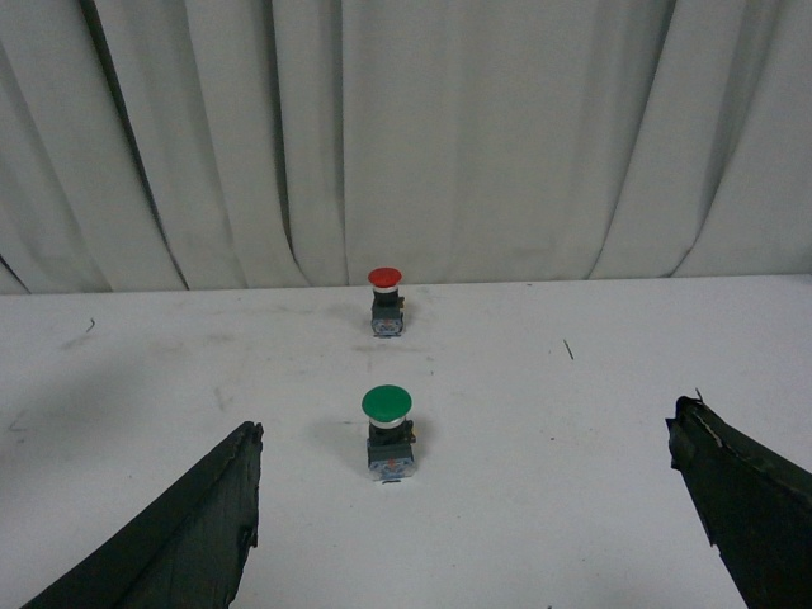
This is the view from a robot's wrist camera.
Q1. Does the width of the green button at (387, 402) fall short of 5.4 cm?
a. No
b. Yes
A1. b

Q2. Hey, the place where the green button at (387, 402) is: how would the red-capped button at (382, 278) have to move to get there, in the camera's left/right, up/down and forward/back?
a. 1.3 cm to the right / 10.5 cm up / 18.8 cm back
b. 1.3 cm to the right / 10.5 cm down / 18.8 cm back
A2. b

